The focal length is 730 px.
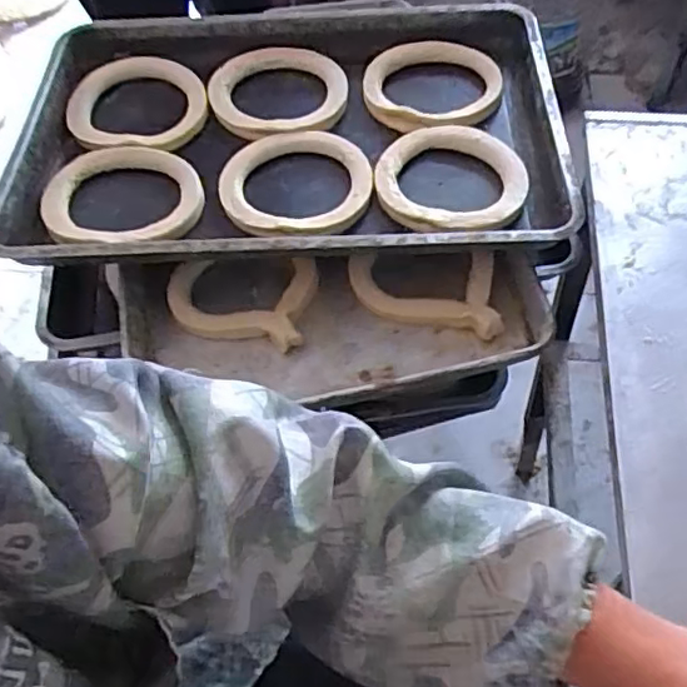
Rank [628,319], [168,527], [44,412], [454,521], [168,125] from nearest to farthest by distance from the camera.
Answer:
[44,412] < [168,527] < [454,521] < [628,319] < [168,125]

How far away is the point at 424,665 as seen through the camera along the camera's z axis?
384 millimetres

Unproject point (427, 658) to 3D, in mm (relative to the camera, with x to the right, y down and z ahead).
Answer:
(44, 163, 384)

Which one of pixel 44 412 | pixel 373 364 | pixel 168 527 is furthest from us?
pixel 373 364

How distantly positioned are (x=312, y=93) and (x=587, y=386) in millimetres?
893

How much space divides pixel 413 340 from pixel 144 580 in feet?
1.474

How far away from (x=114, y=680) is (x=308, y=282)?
470mm

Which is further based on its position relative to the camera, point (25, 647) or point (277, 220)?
point (277, 220)

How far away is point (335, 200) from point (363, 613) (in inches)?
20.72

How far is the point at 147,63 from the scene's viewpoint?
1009mm

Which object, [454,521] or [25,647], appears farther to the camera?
[454,521]

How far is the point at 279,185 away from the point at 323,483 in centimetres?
55.0

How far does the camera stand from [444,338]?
752 millimetres

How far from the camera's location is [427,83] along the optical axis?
96.2 centimetres

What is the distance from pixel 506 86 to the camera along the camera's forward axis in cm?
92.1

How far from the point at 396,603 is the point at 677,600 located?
21.7 cm

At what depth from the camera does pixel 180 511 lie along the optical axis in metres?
0.326

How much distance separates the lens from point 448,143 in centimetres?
84.9

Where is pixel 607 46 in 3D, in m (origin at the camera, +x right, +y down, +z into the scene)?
(0.939, -1.055, 2.485)

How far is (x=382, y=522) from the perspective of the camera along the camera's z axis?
1.181 feet

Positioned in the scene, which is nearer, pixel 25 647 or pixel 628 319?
pixel 25 647

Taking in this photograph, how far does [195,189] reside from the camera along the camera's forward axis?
0.823m

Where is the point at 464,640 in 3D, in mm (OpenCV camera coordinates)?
(63, 152, 379)
